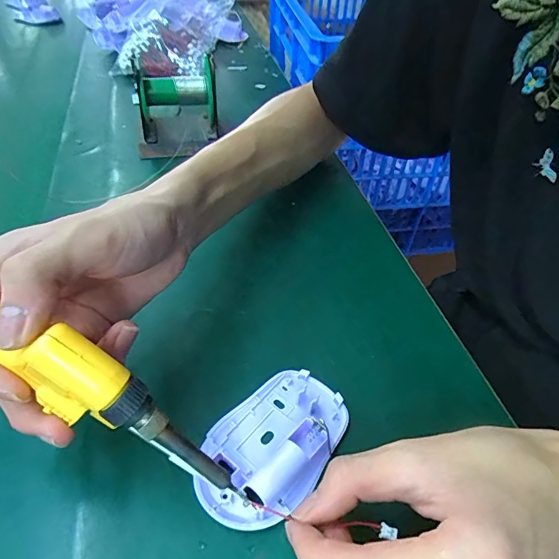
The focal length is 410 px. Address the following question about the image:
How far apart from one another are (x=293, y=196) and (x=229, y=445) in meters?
0.25

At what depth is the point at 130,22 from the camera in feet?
1.91

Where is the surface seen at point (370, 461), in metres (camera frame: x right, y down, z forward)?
(0.042, 0.084, 0.189)

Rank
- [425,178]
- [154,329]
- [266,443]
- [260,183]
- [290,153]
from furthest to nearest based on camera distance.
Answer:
[425,178] → [290,153] → [260,183] → [154,329] → [266,443]

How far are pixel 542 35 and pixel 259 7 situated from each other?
2.869ft

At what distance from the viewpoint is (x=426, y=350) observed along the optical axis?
0.993ft

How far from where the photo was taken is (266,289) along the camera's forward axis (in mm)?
337

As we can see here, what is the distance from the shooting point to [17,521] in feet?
0.64

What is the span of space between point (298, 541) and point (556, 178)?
281 mm

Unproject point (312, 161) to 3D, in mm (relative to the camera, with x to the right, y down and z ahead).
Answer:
(31, -111, 389)

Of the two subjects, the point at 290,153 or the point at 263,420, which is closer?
the point at 263,420

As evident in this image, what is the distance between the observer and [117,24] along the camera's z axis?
23.30 inches

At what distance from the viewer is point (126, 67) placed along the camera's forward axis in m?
0.56

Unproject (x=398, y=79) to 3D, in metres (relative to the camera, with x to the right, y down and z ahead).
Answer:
(0.094, -0.159, 0.328)

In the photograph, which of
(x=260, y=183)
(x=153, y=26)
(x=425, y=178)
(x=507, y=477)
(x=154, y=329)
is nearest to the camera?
(x=507, y=477)

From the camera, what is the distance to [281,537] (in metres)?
0.20

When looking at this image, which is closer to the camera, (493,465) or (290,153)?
(493,465)

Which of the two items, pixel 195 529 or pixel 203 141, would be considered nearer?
pixel 195 529

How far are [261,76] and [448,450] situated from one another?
589 mm

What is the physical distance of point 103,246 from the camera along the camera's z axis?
0.17 metres

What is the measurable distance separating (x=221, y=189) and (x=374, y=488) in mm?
197

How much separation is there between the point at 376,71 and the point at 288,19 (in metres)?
0.43

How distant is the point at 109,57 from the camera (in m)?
0.61
